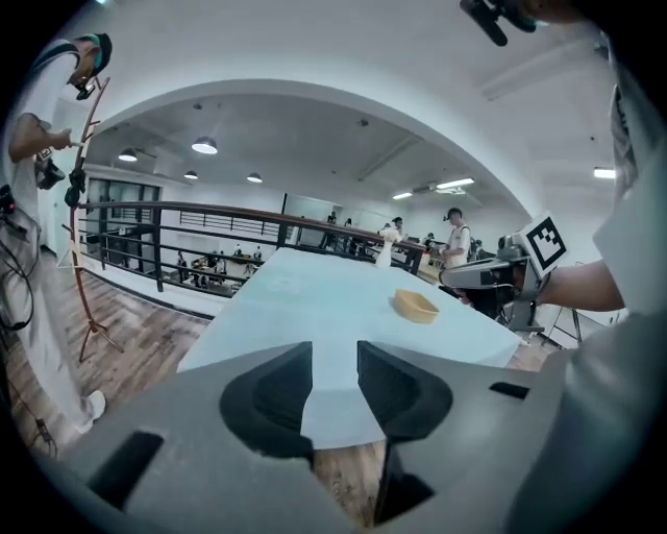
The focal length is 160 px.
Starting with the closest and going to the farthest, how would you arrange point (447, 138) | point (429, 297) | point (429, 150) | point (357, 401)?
point (357, 401) → point (429, 297) → point (447, 138) → point (429, 150)

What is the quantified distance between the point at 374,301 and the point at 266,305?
35.0cm

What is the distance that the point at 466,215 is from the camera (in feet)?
13.38

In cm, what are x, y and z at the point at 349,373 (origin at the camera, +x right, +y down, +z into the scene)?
(2.6, 17.5, 22.5)

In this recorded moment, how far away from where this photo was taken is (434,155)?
3.20m

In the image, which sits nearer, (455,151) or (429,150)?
(455,151)

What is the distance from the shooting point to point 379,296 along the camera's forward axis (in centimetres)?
58.2

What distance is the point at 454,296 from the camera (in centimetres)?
123.0

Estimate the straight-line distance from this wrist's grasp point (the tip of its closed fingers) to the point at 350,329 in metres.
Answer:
0.26

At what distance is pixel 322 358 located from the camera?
248mm

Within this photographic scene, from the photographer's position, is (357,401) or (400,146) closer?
(357,401)

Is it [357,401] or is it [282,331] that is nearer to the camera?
[357,401]

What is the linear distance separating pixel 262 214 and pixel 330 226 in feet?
1.76

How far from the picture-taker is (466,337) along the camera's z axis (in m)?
0.38

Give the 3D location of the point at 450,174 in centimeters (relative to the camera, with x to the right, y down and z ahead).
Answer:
(350.9, -272.5, 370.0)

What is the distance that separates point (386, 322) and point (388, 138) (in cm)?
443.8

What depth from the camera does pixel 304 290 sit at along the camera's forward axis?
0.50 m

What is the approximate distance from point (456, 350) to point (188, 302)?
1897mm

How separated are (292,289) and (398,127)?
4.11m

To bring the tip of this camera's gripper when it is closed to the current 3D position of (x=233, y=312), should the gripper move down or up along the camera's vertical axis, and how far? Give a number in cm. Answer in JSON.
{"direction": "down", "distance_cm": 4.8}

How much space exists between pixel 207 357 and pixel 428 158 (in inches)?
204.30

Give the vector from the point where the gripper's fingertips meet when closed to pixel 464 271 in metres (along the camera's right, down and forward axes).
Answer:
(0.179, -0.045, 0.078)

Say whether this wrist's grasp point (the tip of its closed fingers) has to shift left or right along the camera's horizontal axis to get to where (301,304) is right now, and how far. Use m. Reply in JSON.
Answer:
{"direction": "left", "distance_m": 0.093}

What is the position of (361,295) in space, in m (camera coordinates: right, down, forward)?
(0.100, 0.109, 0.559)

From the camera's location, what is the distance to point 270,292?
0.43m

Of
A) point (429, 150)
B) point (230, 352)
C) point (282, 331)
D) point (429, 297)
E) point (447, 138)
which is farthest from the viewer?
point (429, 150)

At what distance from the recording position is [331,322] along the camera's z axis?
0.36 metres
